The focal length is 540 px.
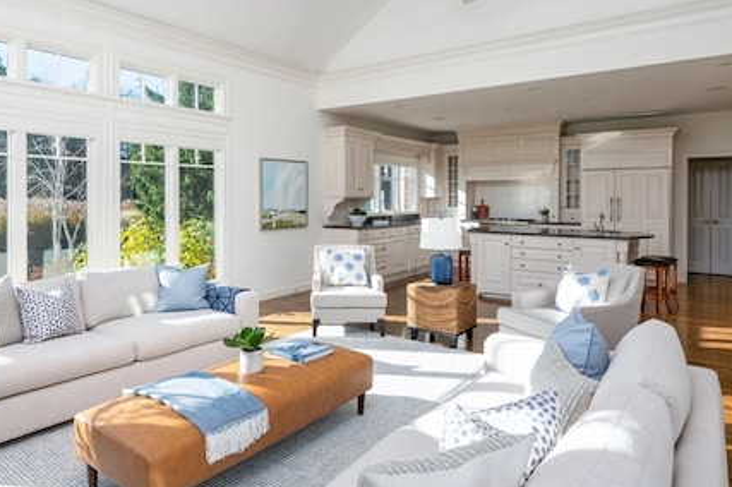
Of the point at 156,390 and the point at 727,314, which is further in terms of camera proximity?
the point at 727,314

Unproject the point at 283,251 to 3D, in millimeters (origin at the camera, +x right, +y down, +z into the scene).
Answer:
(-1168, 101, 7439)

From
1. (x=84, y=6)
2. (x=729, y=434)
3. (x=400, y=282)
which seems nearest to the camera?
(x=729, y=434)

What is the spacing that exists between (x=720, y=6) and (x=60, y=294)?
6196mm

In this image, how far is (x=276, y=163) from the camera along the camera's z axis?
7.18 m

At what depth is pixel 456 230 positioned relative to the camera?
478cm

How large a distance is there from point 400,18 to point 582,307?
15.0 feet

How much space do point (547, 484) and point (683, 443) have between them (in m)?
0.77

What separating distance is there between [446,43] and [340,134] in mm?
2109

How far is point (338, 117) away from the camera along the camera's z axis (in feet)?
27.7

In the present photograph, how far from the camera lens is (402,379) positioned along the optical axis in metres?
4.16

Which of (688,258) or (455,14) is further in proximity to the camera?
(688,258)

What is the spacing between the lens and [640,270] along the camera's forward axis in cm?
436

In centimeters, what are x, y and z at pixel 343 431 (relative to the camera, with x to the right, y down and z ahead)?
(-15, 111, 328)

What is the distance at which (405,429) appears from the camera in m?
2.32

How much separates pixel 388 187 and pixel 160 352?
6.84m

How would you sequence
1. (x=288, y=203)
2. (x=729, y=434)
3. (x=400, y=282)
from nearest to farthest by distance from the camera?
(x=729, y=434)
(x=288, y=203)
(x=400, y=282)

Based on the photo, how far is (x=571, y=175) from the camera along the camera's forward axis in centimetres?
987

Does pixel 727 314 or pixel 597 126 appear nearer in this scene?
pixel 727 314

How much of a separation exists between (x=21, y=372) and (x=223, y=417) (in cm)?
139

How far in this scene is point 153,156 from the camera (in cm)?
564

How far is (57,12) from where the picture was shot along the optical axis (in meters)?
4.51

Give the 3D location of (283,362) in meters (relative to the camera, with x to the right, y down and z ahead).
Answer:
(-0.50, 0.70, 3.19)
